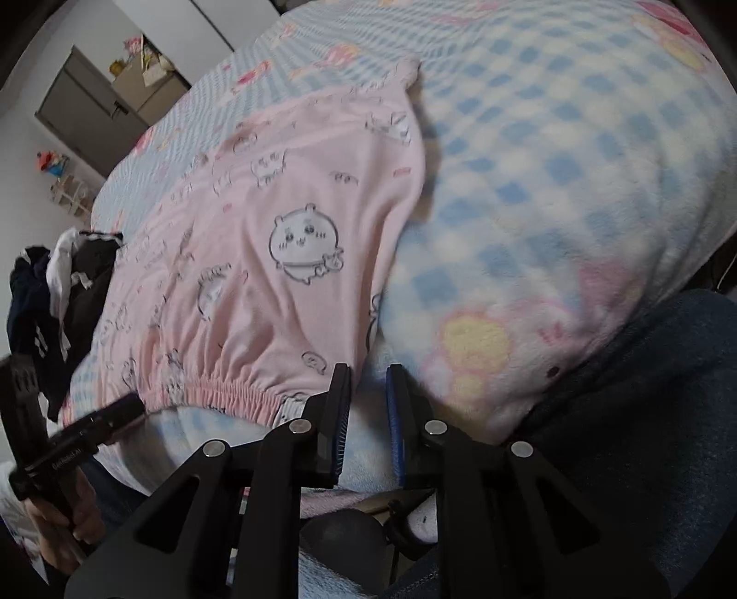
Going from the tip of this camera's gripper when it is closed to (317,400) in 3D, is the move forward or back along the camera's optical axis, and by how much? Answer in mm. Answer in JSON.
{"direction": "back", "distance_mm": 38}

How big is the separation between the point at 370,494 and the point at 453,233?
0.124m

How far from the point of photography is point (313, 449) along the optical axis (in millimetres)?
71

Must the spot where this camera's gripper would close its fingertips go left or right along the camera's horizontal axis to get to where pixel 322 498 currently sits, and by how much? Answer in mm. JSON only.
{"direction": "left", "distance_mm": 23}

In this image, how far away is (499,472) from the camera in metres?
0.060

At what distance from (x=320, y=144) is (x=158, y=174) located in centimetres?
62.0

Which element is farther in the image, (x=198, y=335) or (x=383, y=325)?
(x=198, y=335)

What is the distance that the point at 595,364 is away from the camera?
9.0 centimetres

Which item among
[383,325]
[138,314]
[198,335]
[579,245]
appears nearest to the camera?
[579,245]

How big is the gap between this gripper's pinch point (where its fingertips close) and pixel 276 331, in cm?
5.0

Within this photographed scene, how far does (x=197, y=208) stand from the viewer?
0.800 ft

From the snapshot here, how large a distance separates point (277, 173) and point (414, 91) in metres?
0.128

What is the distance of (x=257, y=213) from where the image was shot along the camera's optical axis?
156 mm

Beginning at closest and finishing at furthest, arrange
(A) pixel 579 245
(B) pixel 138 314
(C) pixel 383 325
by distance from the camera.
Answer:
(A) pixel 579 245 → (C) pixel 383 325 → (B) pixel 138 314

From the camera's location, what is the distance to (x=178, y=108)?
720 mm

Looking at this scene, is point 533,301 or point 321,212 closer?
point 533,301

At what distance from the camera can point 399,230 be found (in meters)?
0.125

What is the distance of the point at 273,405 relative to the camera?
12.3 centimetres

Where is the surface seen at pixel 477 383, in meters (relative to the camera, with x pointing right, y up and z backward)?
(0.043, -0.031, -0.100)

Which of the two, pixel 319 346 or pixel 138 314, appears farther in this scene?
pixel 138 314

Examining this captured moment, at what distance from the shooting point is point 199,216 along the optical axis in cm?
23.2

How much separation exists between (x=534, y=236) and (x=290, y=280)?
4.36 inches

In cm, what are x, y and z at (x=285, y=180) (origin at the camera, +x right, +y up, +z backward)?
(-4.9, 7.4, -15.7)

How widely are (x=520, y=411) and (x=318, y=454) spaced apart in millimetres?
85

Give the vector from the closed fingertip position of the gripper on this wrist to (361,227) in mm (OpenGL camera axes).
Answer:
(-4, 71, -1)

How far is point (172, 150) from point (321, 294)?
752mm

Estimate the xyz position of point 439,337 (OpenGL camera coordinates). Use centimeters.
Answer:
(2.8, -1.4, -10.8)
